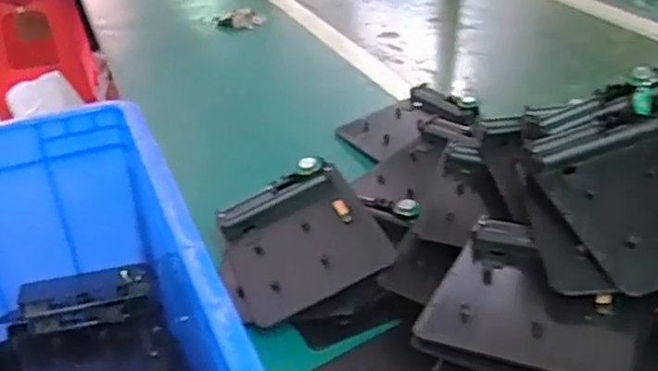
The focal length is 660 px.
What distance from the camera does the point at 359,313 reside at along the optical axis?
47.8 cm

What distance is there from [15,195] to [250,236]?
0.32 meters

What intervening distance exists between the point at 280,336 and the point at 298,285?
0.04 m

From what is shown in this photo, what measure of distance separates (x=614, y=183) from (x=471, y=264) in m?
0.10

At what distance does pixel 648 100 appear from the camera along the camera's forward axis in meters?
0.45

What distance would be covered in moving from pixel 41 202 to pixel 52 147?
0.233 feet

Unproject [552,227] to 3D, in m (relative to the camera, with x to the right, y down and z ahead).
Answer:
(0.140, 0.026, 0.415)

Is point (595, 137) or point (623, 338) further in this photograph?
point (595, 137)

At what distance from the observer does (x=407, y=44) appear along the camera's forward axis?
101.6cm

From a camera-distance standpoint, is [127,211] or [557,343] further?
[127,211]

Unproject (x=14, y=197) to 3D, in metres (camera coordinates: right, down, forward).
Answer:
(-0.333, 0.012, 0.703)

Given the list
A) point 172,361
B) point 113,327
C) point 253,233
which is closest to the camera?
point 253,233

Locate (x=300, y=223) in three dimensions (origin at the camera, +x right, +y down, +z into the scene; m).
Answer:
(-0.023, 0.030, 0.532)

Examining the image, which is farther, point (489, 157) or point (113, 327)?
point (113, 327)

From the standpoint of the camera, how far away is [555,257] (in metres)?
0.40

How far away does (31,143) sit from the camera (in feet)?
2.22

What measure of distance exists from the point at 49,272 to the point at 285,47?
0.91 m

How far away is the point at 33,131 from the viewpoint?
67.1 cm

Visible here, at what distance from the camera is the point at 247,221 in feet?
1.78

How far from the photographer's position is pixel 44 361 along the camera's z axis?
621mm

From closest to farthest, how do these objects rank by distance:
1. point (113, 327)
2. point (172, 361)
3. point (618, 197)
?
point (618, 197) < point (172, 361) < point (113, 327)

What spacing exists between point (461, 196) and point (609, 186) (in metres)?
0.13

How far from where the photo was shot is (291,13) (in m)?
1.09
